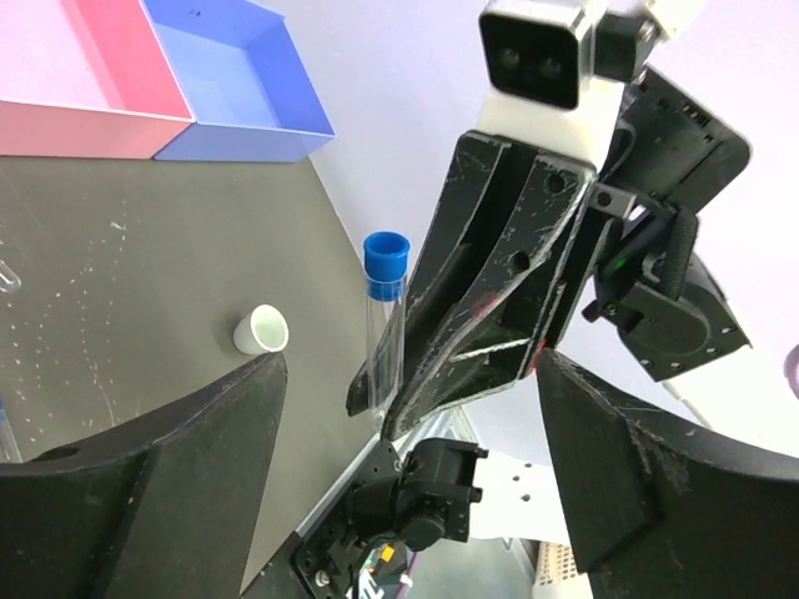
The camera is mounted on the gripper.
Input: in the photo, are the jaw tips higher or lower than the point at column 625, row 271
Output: The jaw tips are lower in the photo.
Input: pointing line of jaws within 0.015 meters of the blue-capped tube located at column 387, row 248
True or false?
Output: False
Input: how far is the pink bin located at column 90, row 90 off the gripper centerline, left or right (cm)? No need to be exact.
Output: Estimate: 28 centimeters to the left.
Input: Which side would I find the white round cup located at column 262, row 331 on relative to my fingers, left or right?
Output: Left, as far as I can tell.
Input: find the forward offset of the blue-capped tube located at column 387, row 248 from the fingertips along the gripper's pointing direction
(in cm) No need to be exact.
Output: 2 centimeters or so.
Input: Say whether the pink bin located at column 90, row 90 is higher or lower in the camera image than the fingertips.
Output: The pink bin located at column 90, row 90 is higher in the camera image.
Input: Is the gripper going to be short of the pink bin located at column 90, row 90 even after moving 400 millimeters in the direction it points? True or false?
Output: False
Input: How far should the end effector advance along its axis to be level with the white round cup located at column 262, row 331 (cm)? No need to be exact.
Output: Around 19 centimeters to go.
